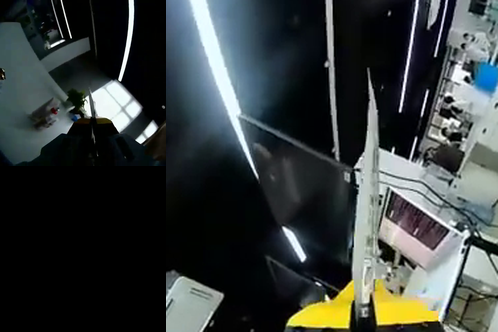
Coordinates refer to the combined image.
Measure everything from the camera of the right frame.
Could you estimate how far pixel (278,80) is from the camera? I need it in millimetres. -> 2729
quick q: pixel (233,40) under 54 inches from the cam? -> Nope.
